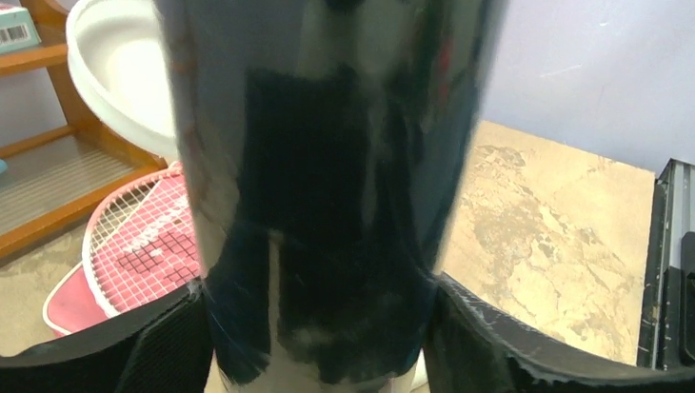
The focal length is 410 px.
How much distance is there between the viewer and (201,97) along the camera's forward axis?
0.229 ft

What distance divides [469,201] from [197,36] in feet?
1.54

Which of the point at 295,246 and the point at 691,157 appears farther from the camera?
the point at 691,157

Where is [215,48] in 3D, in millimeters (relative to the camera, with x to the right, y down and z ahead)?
(-20, -23, 64)

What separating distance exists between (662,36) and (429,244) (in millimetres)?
646

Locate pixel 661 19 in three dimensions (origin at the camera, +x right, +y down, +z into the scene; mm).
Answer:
(414, -233, 538)

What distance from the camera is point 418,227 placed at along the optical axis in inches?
3.40

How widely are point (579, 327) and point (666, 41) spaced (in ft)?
1.43

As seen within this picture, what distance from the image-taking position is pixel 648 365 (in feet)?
1.08

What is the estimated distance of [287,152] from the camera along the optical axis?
0.07 metres

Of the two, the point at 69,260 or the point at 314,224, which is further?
the point at 69,260

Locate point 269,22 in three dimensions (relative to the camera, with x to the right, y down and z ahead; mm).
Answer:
(-11, -25, 60)

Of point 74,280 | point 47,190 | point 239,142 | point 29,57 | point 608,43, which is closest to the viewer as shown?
point 239,142

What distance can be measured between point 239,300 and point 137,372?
2.5 cm

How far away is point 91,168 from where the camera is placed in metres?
0.50

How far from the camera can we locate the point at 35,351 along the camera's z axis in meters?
0.07

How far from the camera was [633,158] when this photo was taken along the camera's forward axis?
24.71 inches

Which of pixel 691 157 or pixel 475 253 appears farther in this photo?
pixel 691 157

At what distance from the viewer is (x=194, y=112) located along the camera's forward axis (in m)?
0.07

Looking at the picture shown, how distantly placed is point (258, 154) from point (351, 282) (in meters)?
0.03

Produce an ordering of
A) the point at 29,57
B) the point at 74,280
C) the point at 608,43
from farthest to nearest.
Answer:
the point at 608,43
the point at 29,57
the point at 74,280

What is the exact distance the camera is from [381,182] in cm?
7.5
